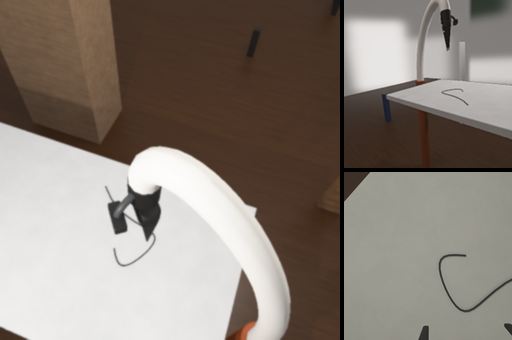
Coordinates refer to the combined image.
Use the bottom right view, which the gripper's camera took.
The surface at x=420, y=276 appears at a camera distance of 16 inches.
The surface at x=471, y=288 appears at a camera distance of 16 inches.
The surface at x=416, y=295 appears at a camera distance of 16 inches.
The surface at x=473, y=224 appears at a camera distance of 16 inches.
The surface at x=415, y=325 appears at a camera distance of 16 inches.
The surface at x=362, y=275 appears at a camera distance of 16 inches.
